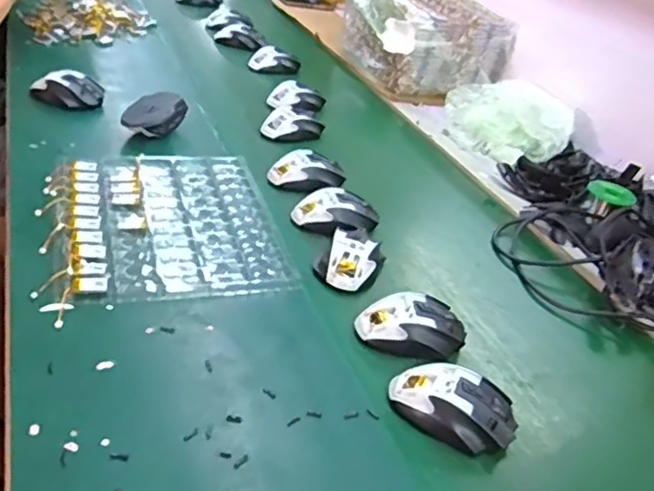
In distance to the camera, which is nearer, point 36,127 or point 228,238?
point 228,238

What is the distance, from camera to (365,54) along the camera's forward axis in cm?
141.4

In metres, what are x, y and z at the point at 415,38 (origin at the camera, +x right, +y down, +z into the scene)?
(0.174, -0.408, 1.254)

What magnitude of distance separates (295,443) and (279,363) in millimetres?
93

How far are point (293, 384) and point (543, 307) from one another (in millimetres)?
379

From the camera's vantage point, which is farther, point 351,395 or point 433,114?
point 433,114

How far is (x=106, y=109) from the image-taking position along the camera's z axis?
1025 millimetres

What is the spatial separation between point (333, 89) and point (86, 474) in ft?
4.058

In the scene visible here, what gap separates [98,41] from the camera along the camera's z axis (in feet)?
4.274

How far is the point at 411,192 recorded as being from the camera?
4.545 ft

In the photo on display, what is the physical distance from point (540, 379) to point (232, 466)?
0.351m

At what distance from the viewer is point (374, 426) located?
56.3 cm

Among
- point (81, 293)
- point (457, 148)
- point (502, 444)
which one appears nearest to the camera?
point (502, 444)

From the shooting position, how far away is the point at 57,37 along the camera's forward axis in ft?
4.132

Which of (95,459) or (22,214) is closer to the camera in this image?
(95,459)

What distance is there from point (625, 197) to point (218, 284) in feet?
2.066

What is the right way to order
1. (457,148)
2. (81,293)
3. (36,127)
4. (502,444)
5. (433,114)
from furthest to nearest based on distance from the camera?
(433,114)
(457,148)
(36,127)
(81,293)
(502,444)

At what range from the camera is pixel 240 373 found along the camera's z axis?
0.586 meters

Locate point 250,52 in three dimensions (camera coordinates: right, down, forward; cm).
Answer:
(-16.9, -42.5, 139.7)

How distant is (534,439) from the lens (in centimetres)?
59.4

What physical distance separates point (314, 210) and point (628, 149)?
0.650 metres

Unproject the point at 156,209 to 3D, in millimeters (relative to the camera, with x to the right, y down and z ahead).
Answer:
(-212, -45, 793)

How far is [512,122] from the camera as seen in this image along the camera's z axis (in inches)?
47.38
